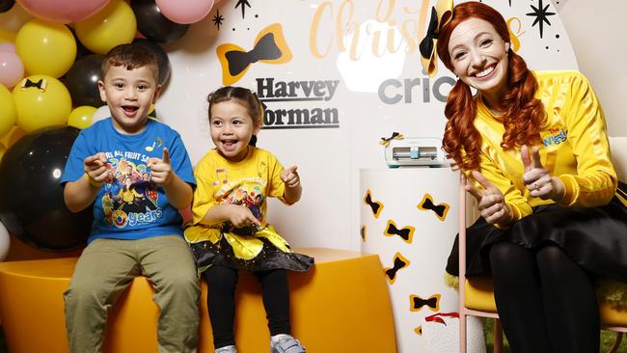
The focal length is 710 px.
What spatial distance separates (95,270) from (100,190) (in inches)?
13.0

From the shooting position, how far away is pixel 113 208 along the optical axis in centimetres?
203

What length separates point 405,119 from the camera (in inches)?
107

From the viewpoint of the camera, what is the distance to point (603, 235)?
5.11 feet

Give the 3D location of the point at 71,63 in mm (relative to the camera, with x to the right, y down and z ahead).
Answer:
(-864, -405, 2527)

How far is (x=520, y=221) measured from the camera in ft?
5.41

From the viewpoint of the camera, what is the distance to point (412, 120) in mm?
2703

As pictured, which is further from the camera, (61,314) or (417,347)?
(417,347)

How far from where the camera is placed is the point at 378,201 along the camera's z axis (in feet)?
7.70

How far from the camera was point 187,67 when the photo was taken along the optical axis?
2.85 m

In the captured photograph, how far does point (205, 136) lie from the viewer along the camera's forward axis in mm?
2834

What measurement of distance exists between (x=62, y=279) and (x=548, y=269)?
49.2 inches

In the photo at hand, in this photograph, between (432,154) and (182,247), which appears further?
(432,154)

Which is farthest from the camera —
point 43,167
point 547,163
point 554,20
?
point 554,20

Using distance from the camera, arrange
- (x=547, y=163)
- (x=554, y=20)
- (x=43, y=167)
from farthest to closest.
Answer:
(x=554, y=20), (x=43, y=167), (x=547, y=163)

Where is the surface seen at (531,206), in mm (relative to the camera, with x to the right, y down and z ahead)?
(551, 77, 1792)

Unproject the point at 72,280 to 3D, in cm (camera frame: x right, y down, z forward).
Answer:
(-62, 27, 181)

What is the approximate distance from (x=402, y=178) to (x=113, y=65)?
961mm

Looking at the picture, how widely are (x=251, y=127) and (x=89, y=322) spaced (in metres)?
0.71

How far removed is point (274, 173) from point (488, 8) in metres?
0.79

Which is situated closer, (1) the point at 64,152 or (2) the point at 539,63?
(1) the point at 64,152

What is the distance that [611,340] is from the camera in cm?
249

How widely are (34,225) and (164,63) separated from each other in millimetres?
783
